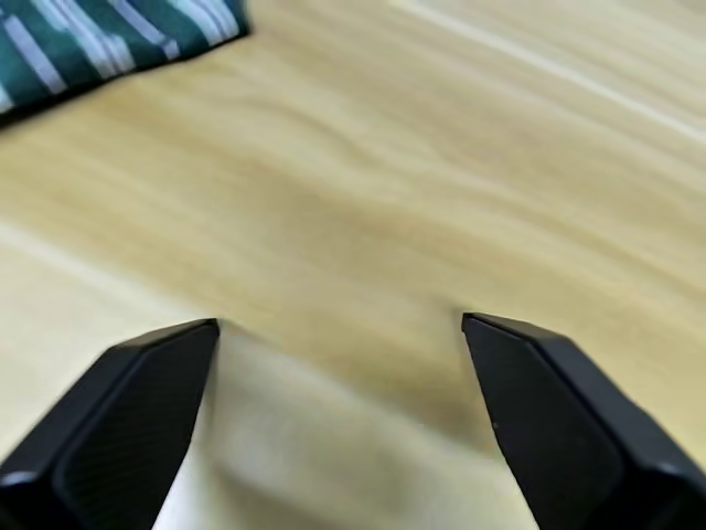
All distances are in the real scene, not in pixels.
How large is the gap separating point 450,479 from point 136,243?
0.123 meters

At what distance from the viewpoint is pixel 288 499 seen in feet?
0.298

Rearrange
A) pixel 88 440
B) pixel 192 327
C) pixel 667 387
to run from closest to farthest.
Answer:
pixel 88 440
pixel 192 327
pixel 667 387

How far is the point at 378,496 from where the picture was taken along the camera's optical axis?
0.304 ft

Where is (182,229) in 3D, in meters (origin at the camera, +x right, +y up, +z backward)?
(-0.058, 0.019, -0.116)

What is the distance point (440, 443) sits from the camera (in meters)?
0.098

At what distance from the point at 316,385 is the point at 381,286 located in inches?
1.54

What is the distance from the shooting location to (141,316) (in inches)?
4.13

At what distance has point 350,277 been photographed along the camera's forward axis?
0.115 m

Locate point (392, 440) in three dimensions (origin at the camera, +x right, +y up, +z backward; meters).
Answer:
(0.012, -0.046, -0.098)

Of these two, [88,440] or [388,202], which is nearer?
[88,440]

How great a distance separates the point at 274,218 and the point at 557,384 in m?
0.098

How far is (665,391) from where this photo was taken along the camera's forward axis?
4.48 inches

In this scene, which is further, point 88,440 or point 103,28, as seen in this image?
point 103,28

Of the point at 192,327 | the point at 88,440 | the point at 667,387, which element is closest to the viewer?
the point at 88,440

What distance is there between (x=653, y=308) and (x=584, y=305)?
2.8cm

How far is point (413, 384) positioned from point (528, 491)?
4.1 cm

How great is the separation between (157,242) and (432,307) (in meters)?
0.096

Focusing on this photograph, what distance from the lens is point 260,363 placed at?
102 millimetres

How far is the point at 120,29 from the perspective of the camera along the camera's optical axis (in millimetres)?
135

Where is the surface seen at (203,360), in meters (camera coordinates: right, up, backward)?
(-0.039, -0.021, -0.089)

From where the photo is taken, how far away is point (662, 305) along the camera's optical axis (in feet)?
0.411
